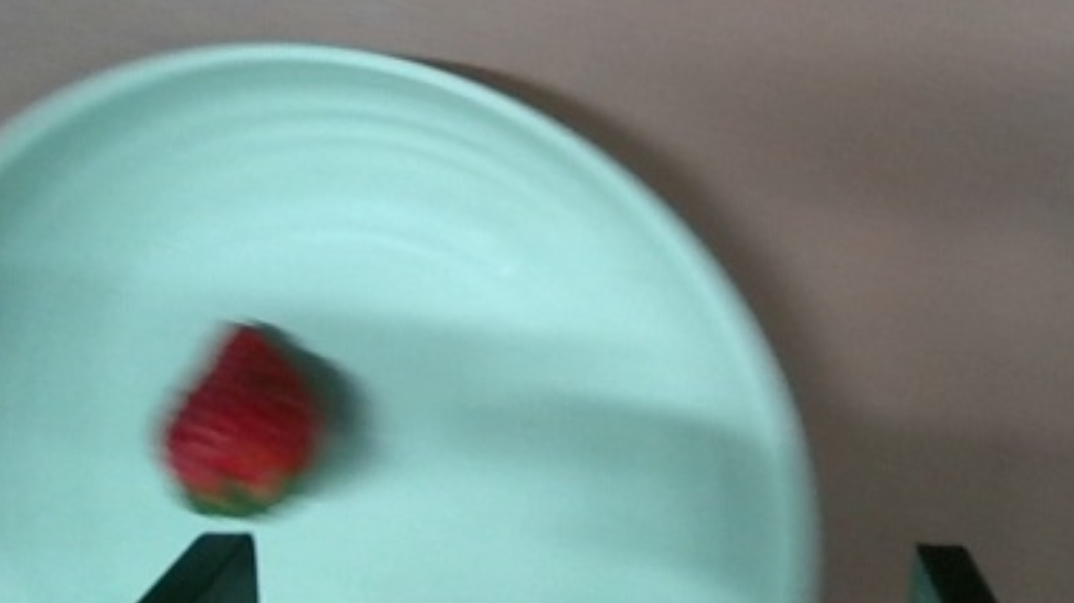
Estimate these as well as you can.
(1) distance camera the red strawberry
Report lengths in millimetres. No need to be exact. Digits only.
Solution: 218
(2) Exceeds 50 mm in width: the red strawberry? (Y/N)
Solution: N
